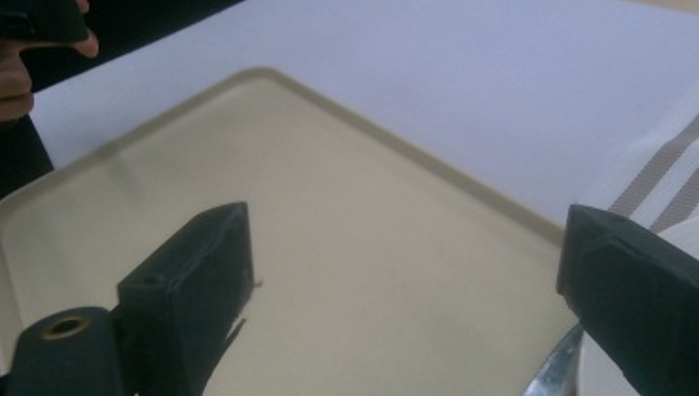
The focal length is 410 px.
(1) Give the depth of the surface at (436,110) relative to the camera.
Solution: I'd estimate 324 mm.
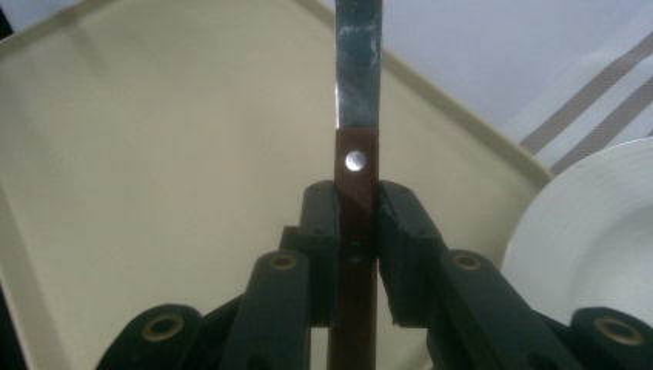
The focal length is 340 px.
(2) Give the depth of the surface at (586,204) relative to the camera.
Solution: I'd estimate 153 mm.
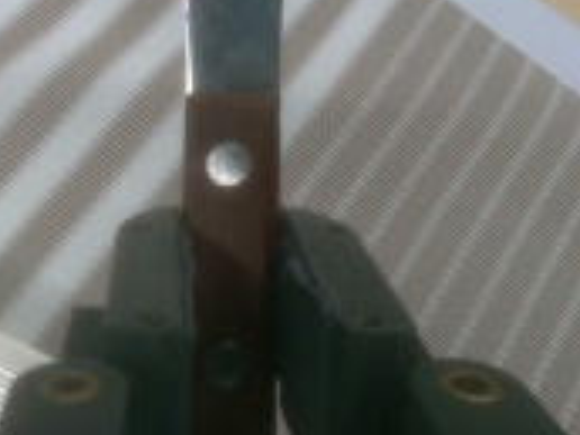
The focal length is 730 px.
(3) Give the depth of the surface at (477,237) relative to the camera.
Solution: I'd estimate 242 mm.
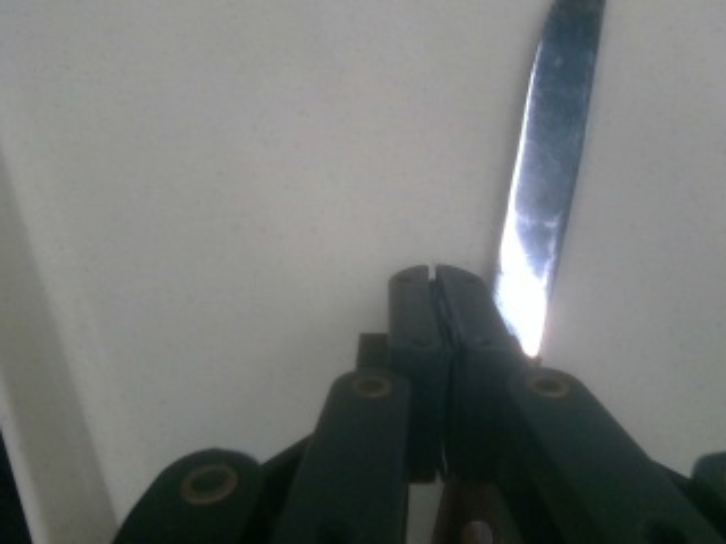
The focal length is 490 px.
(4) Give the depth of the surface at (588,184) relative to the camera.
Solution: I'd estimate 115 mm.
